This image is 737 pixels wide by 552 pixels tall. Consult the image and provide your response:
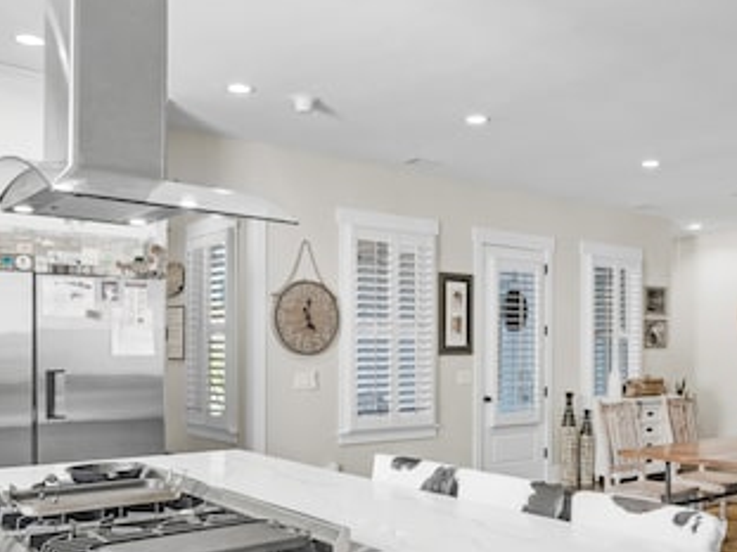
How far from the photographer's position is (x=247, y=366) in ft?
17.1

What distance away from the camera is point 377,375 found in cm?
575

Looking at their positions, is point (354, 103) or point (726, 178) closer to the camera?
point (354, 103)

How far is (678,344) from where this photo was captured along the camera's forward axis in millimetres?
8294

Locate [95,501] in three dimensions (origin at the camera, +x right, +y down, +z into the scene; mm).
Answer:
(-712, 595, 2106)

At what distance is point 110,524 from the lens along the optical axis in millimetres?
1862

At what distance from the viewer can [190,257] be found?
5.59 m

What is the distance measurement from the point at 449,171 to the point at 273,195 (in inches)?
56.6

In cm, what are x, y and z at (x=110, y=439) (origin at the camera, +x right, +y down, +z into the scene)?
(-130, 84, 409)

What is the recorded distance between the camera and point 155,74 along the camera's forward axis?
84.9 inches

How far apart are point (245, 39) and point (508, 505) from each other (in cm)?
253

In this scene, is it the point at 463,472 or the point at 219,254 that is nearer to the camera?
the point at 463,472

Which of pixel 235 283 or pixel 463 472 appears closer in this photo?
pixel 463 472

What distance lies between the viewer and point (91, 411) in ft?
13.3

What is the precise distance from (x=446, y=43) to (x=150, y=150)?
1.99 m

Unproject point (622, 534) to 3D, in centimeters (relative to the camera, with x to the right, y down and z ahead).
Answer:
(55, 56, 168)

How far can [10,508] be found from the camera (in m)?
2.01

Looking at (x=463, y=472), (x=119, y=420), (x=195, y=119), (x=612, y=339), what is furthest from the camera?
(x=612, y=339)

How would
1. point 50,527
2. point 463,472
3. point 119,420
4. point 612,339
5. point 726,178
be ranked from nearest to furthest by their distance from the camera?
point 50,527 → point 463,472 → point 119,420 → point 726,178 → point 612,339

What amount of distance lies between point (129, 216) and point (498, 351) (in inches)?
184

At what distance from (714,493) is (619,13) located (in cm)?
280

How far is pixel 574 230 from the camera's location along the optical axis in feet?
23.8

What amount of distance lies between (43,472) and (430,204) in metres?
4.08
